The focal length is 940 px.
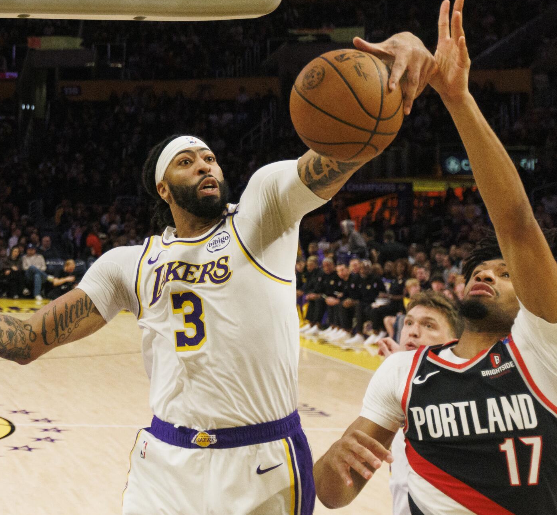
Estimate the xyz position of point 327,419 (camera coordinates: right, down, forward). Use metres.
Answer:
(0.49, 1.61, 9.46)

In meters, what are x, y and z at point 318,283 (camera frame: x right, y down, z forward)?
(0.64, 0.41, 15.26)

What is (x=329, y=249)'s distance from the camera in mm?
17642

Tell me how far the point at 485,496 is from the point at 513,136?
2060cm

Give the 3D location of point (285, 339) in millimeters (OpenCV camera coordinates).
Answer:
(25, 278, 3225)

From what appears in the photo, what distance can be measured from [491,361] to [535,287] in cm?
39

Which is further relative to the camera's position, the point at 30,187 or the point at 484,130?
the point at 30,187

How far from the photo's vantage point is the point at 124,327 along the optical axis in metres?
16.6

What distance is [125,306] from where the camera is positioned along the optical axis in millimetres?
3644

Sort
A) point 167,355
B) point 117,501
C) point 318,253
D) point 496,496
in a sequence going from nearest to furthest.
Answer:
point 496,496 < point 167,355 < point 117,501 < point 318,253

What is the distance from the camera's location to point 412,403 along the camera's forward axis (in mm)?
2742

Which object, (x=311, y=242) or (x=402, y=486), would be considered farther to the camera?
(x=311, y=242)

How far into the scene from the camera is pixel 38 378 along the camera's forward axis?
11437 millimetres

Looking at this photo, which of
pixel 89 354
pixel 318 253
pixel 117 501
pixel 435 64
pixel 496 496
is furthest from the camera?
pixel 318 253

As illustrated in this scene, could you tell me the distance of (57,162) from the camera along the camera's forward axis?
25.0 meters

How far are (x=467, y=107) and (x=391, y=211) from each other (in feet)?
68.7

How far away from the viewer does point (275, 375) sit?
10.5ft

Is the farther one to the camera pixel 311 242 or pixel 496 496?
pixel 311 242

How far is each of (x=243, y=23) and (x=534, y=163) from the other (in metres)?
9.81

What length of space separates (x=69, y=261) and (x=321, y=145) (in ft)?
50.2

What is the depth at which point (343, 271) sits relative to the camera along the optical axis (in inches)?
568

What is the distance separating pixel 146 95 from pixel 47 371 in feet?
49.2

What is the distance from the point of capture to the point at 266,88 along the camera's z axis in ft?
83.7
